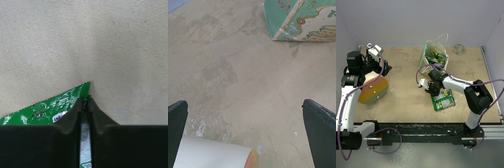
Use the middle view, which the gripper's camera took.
The left/right gap between the gripper fingers and the paper bag at (x=313, y=5) measures 118 millimeters right.
In the gripper's forward direction, the gap from the tips to the paper bag at (x=313, y=5) measures 252 millimeters.
